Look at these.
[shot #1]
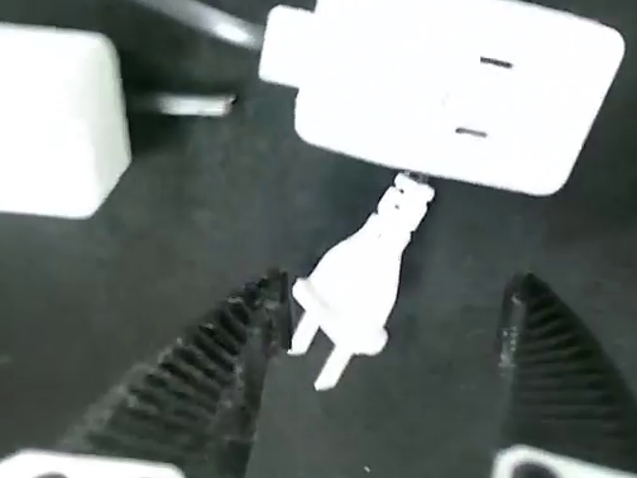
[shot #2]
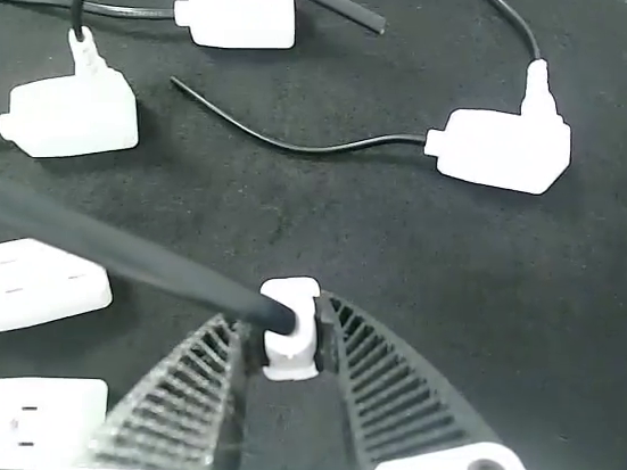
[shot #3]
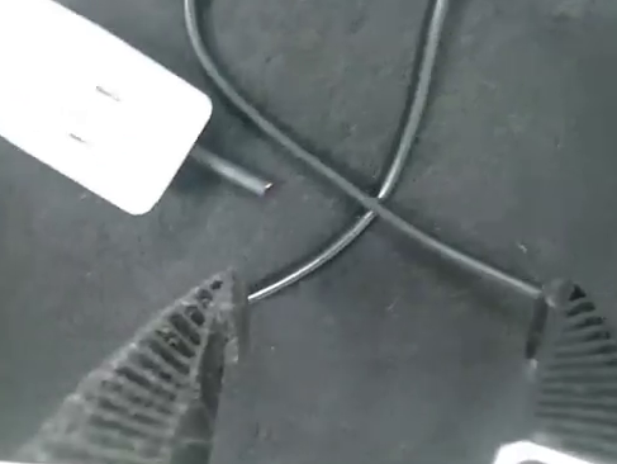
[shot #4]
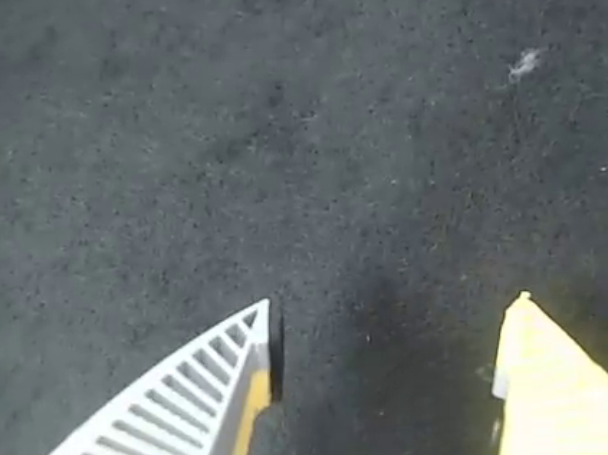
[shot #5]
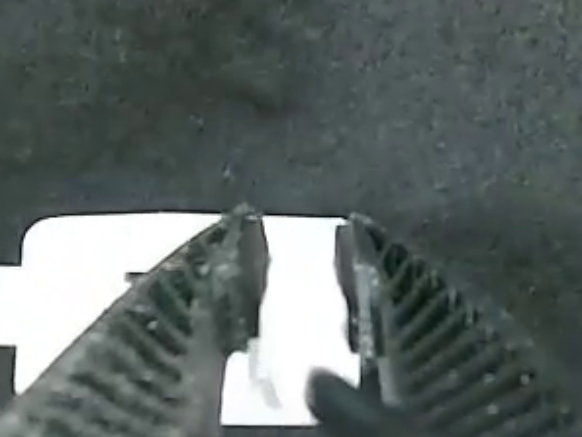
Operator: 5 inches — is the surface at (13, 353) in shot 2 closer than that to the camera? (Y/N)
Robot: N
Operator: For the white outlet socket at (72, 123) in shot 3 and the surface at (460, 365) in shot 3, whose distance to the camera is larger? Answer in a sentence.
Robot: Between the white outlet socket at (72, 123) in shot 3 and the surface at (460, 365) in shot 3, the more distant from the lens is the surface at (460, 365) in shot 3.
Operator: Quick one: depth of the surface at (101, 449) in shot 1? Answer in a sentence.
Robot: In camera coordinates, the surface at (101, 449) in shot 1 has a depth of 3.3 inches.
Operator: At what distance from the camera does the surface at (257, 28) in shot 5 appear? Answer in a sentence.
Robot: The range from the camera to the surface at (257, 28) in shot 5 is 5.5 inches.
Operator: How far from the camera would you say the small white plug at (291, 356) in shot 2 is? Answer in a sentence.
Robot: The distance from the camera to the small white plug at (291, 356) in shot 2 comes out to 4.7 inches.
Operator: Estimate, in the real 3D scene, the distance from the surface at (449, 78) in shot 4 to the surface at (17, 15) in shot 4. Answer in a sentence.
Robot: distance from the surface at (449, 78) in shot 4 to the surface at (17, 15) in shot 4 is roughly 4.4 inches
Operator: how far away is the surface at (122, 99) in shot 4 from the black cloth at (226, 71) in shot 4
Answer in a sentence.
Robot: Taking depth into account, the black cloth at (226, 71) in shot 4 and the surface at (122, 99) in shot 4 are 1.1 inches apart.
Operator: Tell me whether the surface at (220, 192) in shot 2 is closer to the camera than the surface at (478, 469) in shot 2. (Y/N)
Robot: N
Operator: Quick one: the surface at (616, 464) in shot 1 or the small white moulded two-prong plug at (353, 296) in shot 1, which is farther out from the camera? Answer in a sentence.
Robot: Of the pair the small white moulded two-prong plug at (353, 296) in shot 1 and the surface at (616, 464) in shot 1, the one farther out is the small white moulded two-prong plug at (353, 296) in shot 1.
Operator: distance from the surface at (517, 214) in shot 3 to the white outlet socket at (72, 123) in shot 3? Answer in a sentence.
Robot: distance from the surface at (517, 214) in shot 3 to the white outlet socket at (72, 123) in shot 3 is roughly 4.7 inches
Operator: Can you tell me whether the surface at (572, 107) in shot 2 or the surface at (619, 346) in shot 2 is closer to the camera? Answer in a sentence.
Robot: Checking the surface at (572, 107) in shot 2 against the surface at (619, 346) in shot 2, the one with less depth is the surface at (619, 346) in shot 2.
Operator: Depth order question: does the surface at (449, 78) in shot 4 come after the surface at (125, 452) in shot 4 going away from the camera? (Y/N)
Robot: Y
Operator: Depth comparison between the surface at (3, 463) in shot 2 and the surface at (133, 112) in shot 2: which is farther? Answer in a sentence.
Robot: Of the surface at (3, 463) in shot 2 and the surface at (133, 112) in shot 2, the one with the larger depth is the surface at (133, 112) in shot 2.
